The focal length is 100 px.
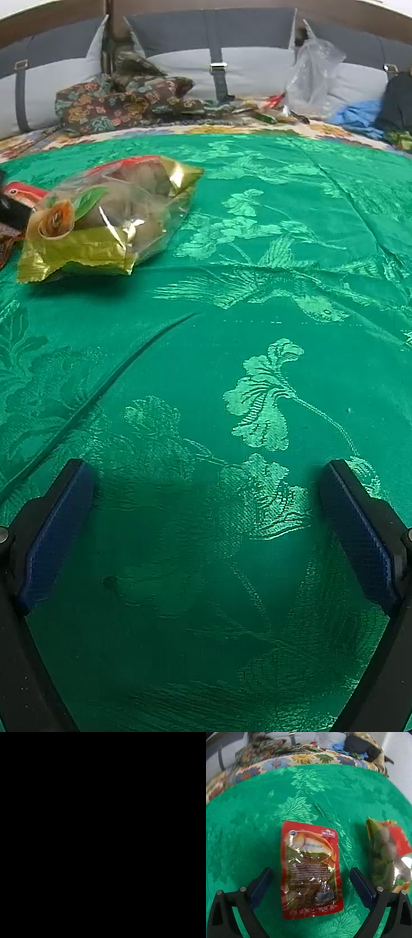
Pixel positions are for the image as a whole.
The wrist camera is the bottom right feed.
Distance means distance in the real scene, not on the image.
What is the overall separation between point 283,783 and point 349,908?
0.865ft

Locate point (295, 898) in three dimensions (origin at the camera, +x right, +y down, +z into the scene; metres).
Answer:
(-0.015, 0.069, 0.089)

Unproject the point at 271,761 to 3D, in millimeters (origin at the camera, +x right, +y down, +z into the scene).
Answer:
(-231, -452, 438)

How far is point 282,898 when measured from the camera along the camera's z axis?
8.7 cm

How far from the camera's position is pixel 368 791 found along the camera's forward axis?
211 millimetres

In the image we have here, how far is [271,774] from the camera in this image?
0.22 metres

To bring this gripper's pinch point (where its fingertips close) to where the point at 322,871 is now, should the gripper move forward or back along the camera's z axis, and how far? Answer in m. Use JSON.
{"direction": "back", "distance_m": 0.020}

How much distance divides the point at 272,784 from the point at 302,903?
0.772ft

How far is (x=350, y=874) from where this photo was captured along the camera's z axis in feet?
0.34

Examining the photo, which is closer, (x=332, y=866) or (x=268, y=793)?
(x=332, y=866)

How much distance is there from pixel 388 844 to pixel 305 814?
0.427 ft

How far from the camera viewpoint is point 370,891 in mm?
60

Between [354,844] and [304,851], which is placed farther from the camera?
[354,844]

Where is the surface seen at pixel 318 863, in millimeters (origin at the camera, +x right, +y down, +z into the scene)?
(11, 34, 110)

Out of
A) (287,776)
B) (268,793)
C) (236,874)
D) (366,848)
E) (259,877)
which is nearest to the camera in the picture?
(259,877)

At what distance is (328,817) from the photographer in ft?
0.51

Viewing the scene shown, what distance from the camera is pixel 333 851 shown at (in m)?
0.12

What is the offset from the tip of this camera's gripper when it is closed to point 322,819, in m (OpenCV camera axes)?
(0.018, -0.067, 0.024)

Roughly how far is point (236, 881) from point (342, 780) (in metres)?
0.31

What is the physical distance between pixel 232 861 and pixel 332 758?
0.75m

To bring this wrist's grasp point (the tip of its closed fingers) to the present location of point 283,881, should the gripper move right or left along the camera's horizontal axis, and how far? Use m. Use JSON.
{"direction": "left", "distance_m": 0.030}

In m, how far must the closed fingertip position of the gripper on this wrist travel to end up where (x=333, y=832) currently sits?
0.06

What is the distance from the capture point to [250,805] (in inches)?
6.43

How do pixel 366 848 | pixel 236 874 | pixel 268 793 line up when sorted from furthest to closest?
pixel 268 793 → pixel 366 848 → pixel 236 874

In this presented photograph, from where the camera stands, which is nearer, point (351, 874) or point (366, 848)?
point (351, 874)

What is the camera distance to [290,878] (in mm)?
97

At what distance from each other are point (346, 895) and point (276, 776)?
0.946 feet
